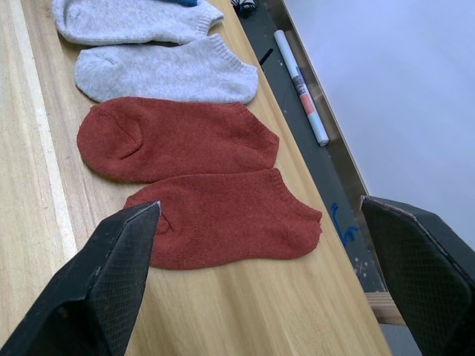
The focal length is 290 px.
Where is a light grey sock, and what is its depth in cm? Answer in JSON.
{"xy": [200, 70], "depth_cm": 34.0}
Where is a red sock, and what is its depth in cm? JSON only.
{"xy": [220, 219], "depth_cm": 26.8}
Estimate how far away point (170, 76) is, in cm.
31.9
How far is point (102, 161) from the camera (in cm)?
24.8
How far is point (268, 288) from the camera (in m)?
0.26
